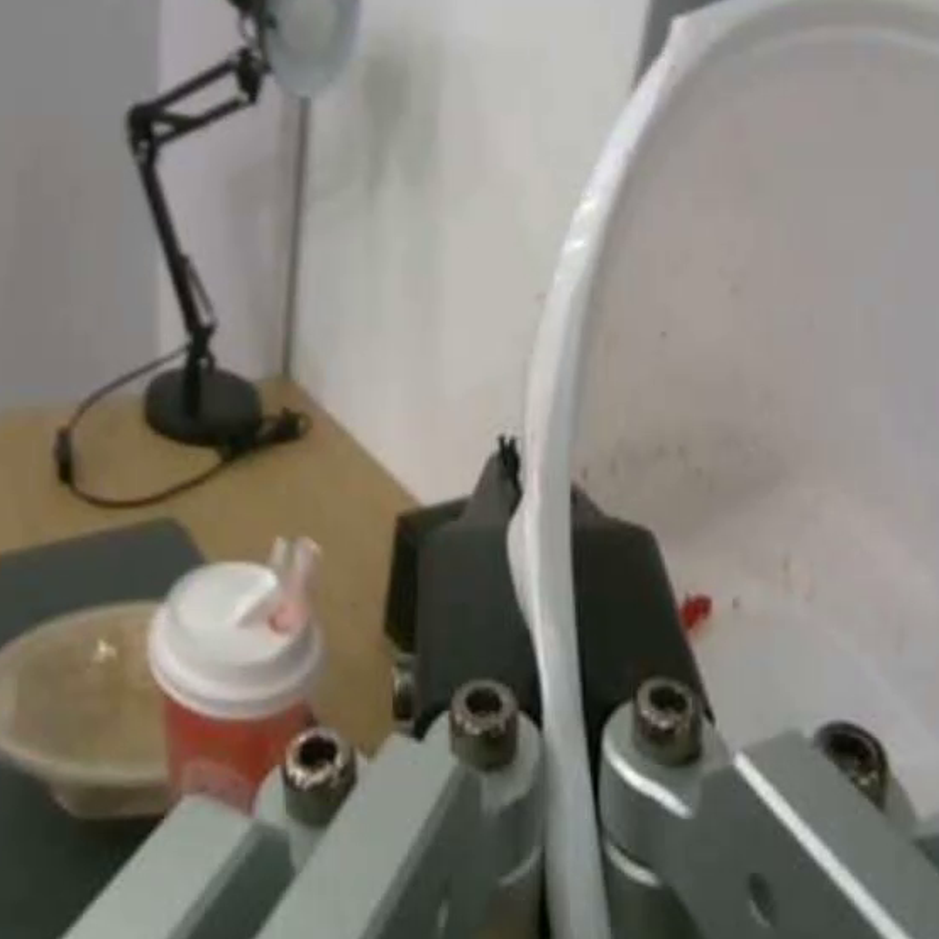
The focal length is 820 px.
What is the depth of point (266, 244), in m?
1.159
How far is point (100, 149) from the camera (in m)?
1.322
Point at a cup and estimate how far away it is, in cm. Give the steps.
Position in the image: (237, 645)
Endpoints: (162, 699), (320, 671)
Size in pixels = sqrt((320 - 162)**2 + (699 - 671)**2) = 160 px
Real size ~ 8.0 cm
Distance = focal length * real size / size in pixels = 820 * 8.0 / 160 = 41.0 cm
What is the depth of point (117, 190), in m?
1.358
